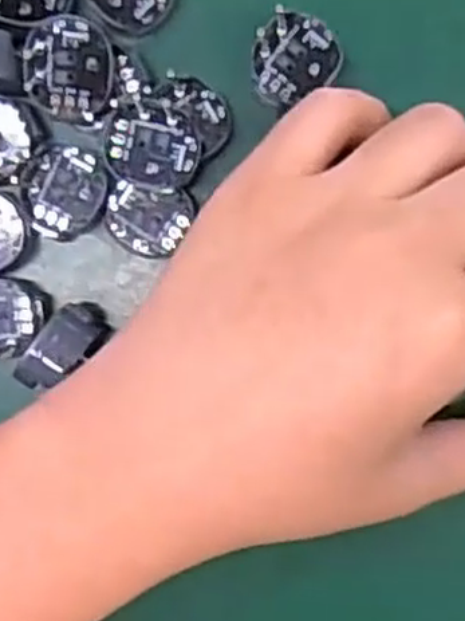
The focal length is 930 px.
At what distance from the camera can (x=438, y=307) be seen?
0.727ft

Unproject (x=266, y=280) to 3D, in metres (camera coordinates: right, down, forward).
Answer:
(0.009, -0.007, 0.235)

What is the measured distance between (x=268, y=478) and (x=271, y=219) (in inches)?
2.63

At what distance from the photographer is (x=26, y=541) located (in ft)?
0.746

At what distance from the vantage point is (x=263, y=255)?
23.9 cm

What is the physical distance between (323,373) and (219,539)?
50 mm

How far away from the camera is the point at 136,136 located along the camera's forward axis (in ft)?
0.912

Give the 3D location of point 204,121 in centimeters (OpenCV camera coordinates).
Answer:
(-0.8, -5.7, 28.7)

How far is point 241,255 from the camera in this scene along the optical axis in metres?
0.241

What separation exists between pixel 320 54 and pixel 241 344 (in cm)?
10.4

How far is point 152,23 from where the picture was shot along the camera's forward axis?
0.945 ft

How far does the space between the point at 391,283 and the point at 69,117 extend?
0.383 feet

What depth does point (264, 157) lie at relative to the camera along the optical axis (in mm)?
258

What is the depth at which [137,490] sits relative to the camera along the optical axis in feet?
0.751

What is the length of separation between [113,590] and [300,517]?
1.99 inches

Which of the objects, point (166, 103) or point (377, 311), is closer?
point (377, 311)

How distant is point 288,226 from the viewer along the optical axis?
240 mm

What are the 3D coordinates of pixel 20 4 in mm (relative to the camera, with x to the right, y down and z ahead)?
(-62, -90, 285)

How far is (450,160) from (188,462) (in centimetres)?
10.4

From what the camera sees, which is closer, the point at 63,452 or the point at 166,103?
the point at 63,452

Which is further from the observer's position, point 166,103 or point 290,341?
point 166,103
